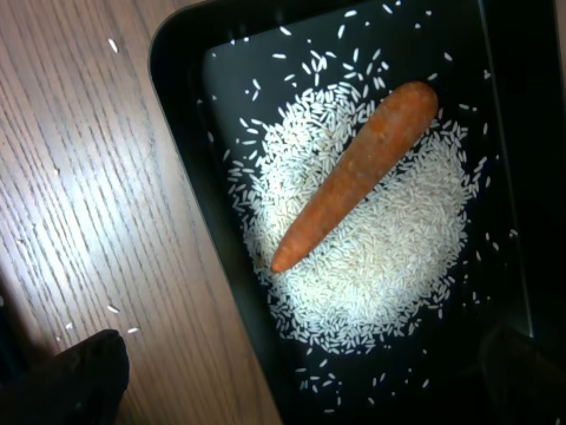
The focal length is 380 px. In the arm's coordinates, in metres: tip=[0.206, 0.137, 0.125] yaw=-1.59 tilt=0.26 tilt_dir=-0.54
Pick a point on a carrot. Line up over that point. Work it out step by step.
Carrot: pixel (400, 119)
Going straight down, the gripper lands at: (270, 218)
Offset right in the picture: about 0.065 m
Offset up in the picture: about 0.056 m
Picture right, in the arm's axes = (cos(yaw), sin(yaw)) = (cos(-1.59), sin(-1.59)) = (-0.019, -1.000)
Picture up, in the arm's axes = (-sin(yaw), cos(yaw)) = (1.000, -0.019)
Move = offset right * picture right + offset up * picture up = 0.065 * (-0.019, -1.000) + 0.056 * (1.000, -0.019) = (0.055, -0.066) m
Target = tip + move = (0.206, 0.137) + (0.055, -0.066) = (0.261, 0.071) m
Length of the move = sqrt(0.055^2 + (-0.066)^2) = 0.086 m
Already lined up (within 0.02 m)? 0.086 >= 0.02, so no
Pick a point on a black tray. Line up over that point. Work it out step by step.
Black tray: pixel (528, 275)
Going straight down, the gripper lands at: (270, 218)
Offset right in the picture: about 0.169 m
Offset up in the picture: about -0.042 m
Picture right, in the arm's axes = (cos(yaw), sin(yaw)) = (cos(-1.59), sin(-1.59)) = (-0.019, -1.000)
Picture up, in the arm's axes = (-sin(yaw), cos(yaw)) = (1.000, -0.019)
Move = offset right * picture right + offset up * picture up = 0.169 * (-0.019, -1.000) + (-0.042) * (1.000, -0.019) = (-0.045, -0.168) m
Target = tip + move = (0.206, 0.137) + (-0.045, -0.168) = (0.161, -0.031) m
Length of the move = sqrt((-0.045)^2 + (-0.168)^2) = 0.174 m
Already lined up (within 0.02 m)? 0.174 >= 0.02, so no
